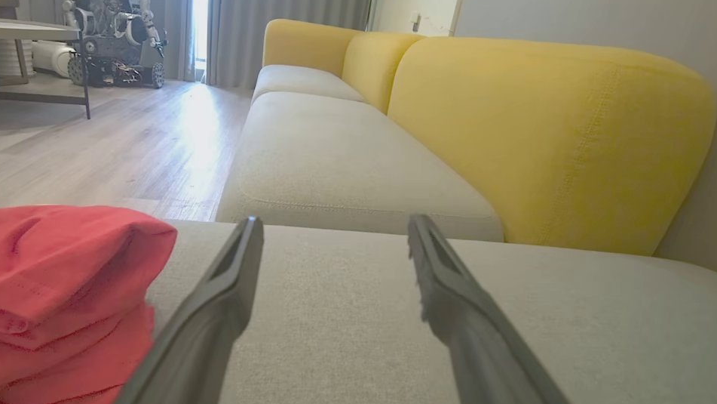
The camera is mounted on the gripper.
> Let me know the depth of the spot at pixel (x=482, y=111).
The depth is 0.941 metres.
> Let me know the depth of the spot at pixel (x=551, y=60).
The depth is 0.779 metres.
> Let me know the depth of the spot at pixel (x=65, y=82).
The depth is 2.567 metres.
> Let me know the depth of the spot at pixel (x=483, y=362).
The depth is 0.065 metres.
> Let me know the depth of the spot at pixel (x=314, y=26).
The depth is 2.731 metres.
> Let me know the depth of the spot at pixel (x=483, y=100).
The depth is 0.947 metres.
